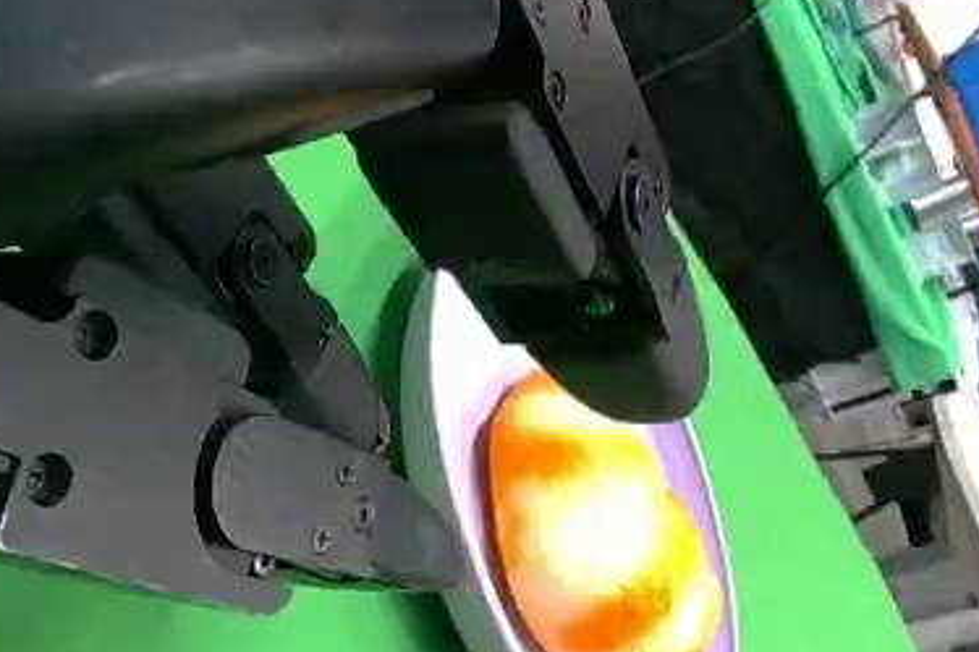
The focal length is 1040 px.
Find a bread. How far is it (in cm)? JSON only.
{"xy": [613, 587], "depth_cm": 28.1}
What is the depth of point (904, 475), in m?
3.159
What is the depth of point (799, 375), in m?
1.116
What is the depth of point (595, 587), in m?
0.281
